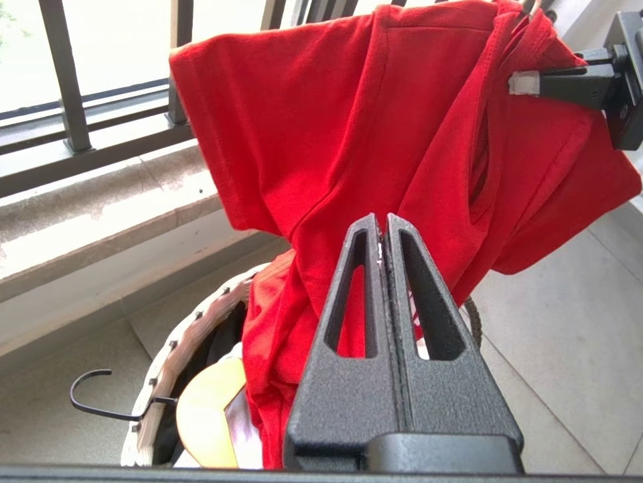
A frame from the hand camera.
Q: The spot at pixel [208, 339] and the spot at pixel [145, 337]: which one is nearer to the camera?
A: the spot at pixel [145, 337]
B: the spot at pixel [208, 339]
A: B
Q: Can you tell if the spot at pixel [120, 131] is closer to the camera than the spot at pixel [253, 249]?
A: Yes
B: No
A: A
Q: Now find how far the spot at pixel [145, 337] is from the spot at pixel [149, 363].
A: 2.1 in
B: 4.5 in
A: A
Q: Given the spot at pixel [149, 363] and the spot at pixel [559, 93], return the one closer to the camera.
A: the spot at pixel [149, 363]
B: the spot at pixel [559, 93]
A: B
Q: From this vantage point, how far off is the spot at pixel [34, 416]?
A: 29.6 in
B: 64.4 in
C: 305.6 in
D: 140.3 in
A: A
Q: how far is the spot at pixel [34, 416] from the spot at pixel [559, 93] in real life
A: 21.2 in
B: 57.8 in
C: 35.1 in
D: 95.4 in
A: C
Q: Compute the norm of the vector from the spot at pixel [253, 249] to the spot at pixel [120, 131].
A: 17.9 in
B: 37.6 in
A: A
